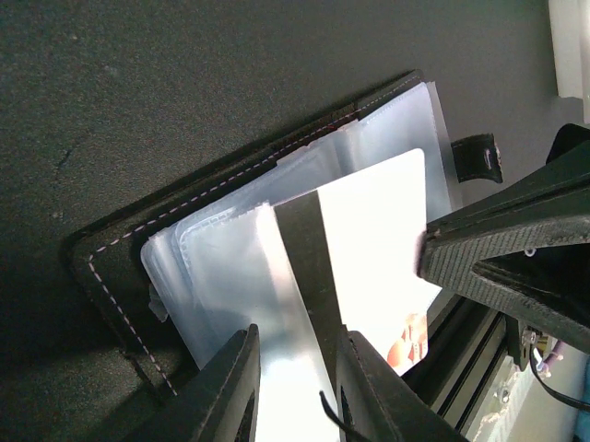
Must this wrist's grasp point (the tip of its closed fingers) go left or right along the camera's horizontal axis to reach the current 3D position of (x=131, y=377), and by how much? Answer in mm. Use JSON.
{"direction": "left", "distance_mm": 40}

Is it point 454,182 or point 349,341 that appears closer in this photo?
point 349,341

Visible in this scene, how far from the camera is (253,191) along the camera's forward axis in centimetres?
9.5

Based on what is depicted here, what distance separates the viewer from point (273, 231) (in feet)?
0.32

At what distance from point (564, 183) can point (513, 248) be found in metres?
0.03

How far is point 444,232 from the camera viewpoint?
0.12 m

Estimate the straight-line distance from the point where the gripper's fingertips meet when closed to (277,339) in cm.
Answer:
0.8

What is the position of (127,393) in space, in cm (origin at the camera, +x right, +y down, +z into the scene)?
(-4.0, 4.0, 8.4)

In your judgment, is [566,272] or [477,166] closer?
[566,272]

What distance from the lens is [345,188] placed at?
4.10 inches

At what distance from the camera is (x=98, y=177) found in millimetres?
77

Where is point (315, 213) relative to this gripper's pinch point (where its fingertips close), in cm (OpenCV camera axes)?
(0.5, -3.6, 0.5)

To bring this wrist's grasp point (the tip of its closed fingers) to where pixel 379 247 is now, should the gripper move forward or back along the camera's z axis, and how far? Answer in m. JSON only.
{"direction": "forward", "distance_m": 0.019}

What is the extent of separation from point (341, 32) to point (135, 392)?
0.13 m

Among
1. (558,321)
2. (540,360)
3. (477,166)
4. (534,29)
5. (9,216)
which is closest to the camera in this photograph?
(9,216)

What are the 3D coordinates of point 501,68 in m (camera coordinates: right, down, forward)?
(0.138, -0.104, 0.239)

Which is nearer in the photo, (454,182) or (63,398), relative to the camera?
(63,398)

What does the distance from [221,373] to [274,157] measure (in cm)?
6.3

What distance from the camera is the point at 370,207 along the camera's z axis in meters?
0.11

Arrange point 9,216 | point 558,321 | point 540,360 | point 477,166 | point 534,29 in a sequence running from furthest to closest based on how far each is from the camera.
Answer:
point 540,360
point 534,29
point 477,166
point 558,321
point 9,216

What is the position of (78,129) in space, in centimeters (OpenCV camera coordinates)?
(-4.5, -2.0, 7.4)

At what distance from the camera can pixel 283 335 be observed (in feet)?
0.34

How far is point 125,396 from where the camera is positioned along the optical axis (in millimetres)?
84

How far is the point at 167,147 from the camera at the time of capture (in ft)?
0.29

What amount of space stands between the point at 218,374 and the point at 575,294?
0.12 meters

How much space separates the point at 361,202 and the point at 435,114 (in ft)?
0.29

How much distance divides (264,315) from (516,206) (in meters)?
0.09
